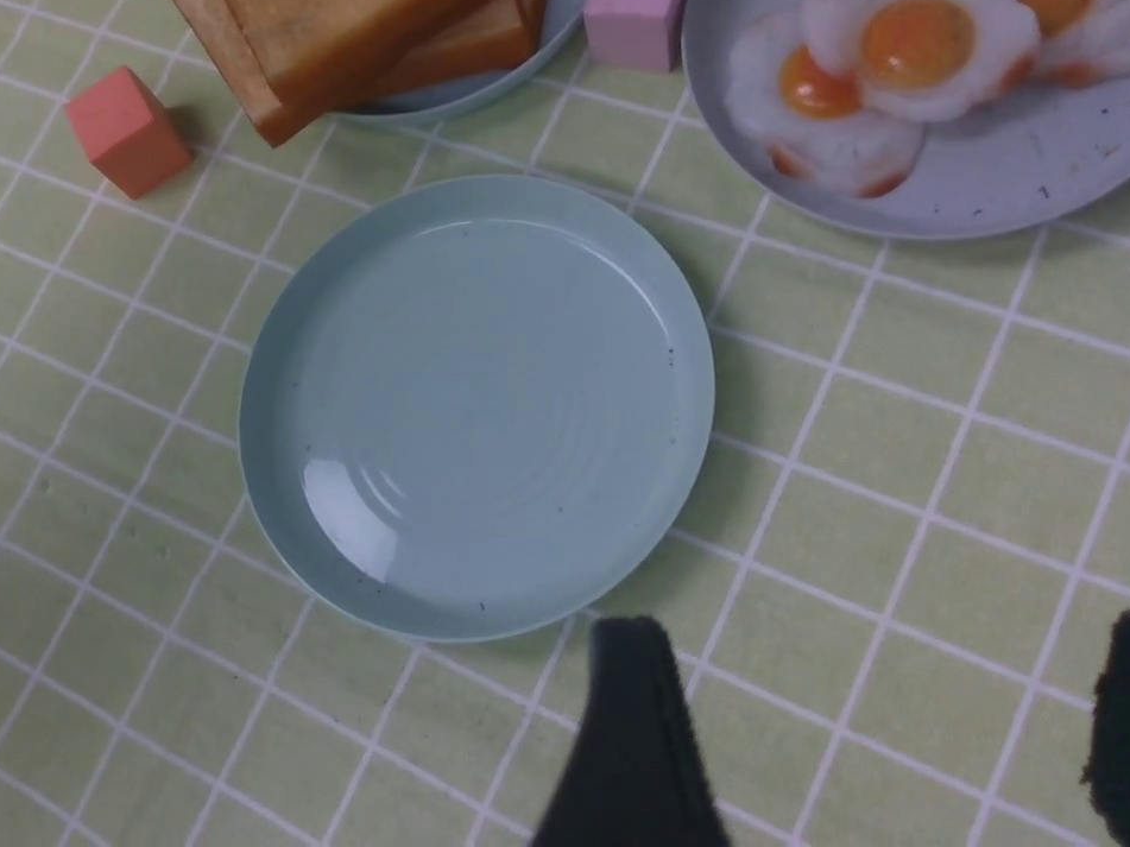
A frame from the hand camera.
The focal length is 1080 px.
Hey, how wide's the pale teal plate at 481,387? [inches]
7.3 in or so.

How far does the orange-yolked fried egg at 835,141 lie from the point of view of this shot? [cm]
41.1 cm.

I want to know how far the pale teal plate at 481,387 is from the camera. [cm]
About 42.6 cm.

